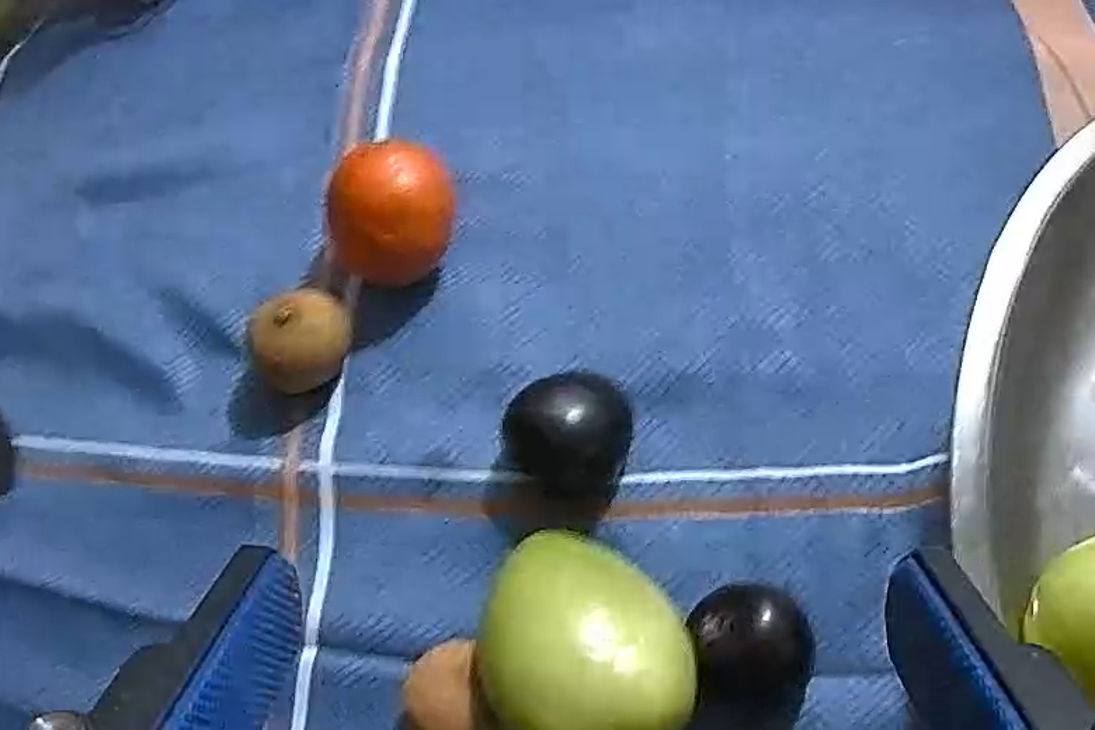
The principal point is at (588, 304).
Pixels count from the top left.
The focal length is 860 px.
Query: What would the coordinates of the green apple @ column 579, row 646 be in the camera's reference frame (x right, y up, z backward), in inches?
Result: [-0.1, -2.1, -5.5]
